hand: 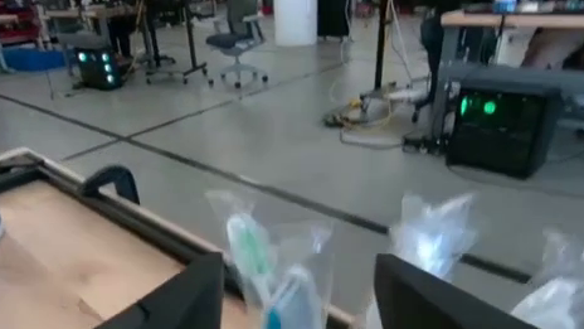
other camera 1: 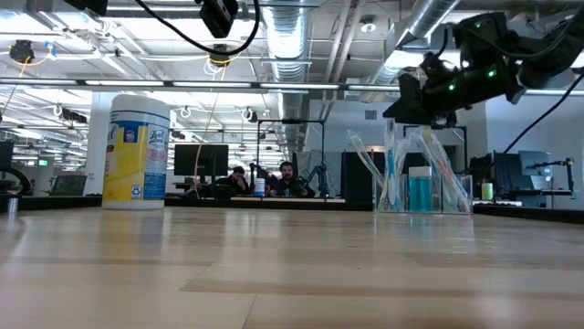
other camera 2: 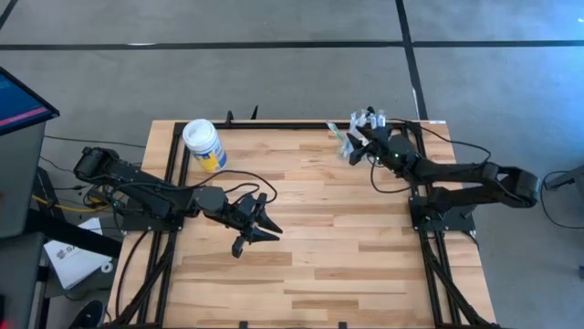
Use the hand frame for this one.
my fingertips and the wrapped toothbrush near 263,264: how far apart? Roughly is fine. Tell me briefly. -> 3 inches away.
